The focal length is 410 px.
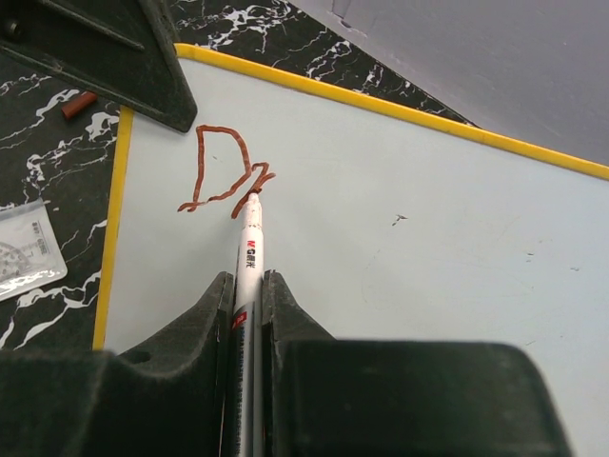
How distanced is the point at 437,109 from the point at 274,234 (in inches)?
18.00

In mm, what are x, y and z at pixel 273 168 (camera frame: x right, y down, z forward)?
(-15, -28, 196)

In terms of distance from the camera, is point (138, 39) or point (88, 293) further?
point (88, 293)

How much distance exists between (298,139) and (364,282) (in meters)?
0.08

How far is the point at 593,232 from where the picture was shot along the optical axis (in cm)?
22.2

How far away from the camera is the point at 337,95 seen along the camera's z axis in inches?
7.23

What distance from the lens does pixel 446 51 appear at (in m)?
0.57

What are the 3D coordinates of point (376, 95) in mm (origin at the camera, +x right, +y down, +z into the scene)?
(95, -177, 562)

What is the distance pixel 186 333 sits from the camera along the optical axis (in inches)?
3.37

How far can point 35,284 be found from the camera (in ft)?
1.06

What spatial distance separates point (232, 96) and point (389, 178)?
83 millimetres

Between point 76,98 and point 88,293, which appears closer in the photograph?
point 88,293

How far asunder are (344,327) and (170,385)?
196mm

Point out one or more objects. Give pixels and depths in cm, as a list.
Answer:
- small red marker cap [77, 104]: 40.8 cm
- white marker [250, 250]: 15.0 cm

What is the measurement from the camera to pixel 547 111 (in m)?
0.56

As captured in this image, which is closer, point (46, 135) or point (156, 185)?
point (156, 185)

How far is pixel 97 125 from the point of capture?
41.3cm

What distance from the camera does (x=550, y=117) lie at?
1.843ft
